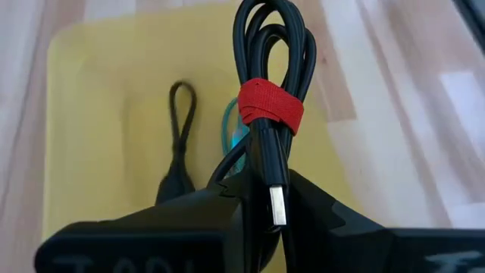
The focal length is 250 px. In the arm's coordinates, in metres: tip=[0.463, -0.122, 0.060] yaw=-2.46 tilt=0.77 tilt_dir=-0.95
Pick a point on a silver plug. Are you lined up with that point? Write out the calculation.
Silver plug: at (276, 206)
Where the gripper would land if lowered vertically: (267, 181)
Gap right in the image ≈ -0.001 m
Gap up in the image ≈ -0.014 m
Image right, in the arm's axes = (cos(yaw), sin(yaw)) = (cos(-2.46), sin(-2.46)) = (-0.777, -0.630)
Image up, in the arm's axes = (-sin(yaw), cos(yaw)) = (0.630, -0.777)
Move = gap right · image right + gap up · image up = -0.001 · (-0.777, -0.630) + (-0.014) · (0.630, -0.777) = (-0.008, 0.012) m
Goal = tip + move = (0.463, -0.122) + (-0.008, 0.012) = (0.455, -0.110) m
Distance to move = √((-0.008)² + 0.012²) = 0.014 m
Lined up (within 0.02 m)? 0.014 < 0.02, so yes
